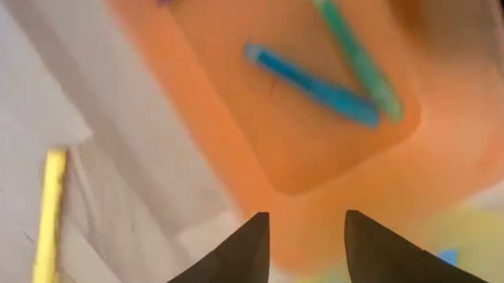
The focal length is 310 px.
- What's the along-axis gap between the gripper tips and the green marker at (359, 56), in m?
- 0.093 metres
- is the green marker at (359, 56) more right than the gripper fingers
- Yes
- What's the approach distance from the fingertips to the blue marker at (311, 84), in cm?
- 8.7 centimetres
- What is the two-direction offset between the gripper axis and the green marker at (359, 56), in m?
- 0.034 metres right, 0.055 metres up
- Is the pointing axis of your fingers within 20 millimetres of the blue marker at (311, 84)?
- No
